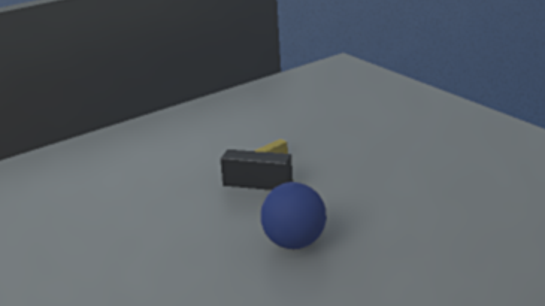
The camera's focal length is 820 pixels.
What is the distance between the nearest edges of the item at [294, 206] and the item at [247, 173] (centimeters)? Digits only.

6.3

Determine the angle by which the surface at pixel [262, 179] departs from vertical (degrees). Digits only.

0

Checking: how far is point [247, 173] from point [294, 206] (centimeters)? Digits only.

13.4

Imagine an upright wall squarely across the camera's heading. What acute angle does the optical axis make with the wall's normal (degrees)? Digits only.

27

